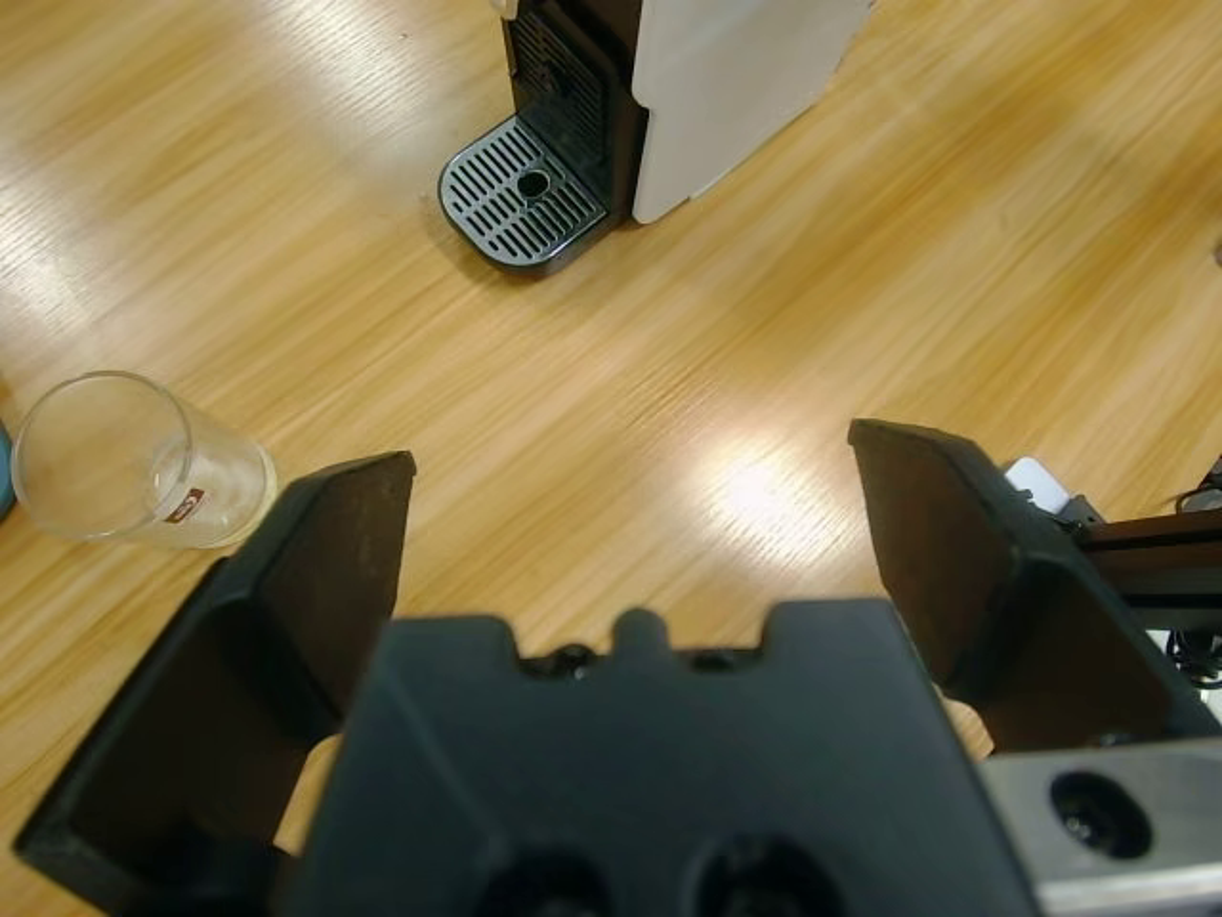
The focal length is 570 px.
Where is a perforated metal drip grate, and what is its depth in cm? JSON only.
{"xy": [510, 195], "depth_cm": 33.2}
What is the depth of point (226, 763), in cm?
7.1
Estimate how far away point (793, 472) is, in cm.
35.3
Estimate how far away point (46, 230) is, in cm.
32.2
